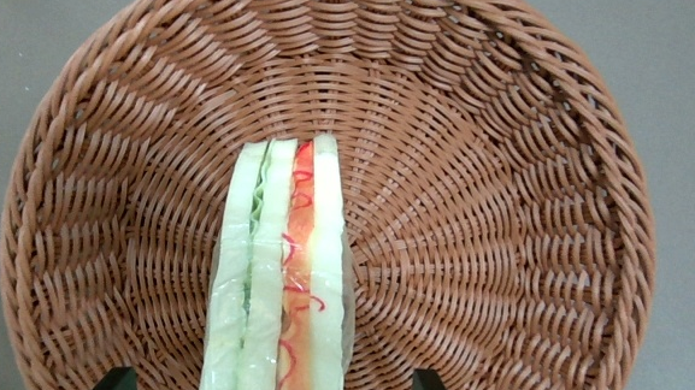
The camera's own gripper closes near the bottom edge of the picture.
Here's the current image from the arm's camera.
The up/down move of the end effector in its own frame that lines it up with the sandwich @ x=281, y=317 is 1.9 cm up.
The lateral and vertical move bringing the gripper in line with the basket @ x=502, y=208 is 11.3 cm to the right and 4.7 cm up.
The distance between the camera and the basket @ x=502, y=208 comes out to 24.7 cm.
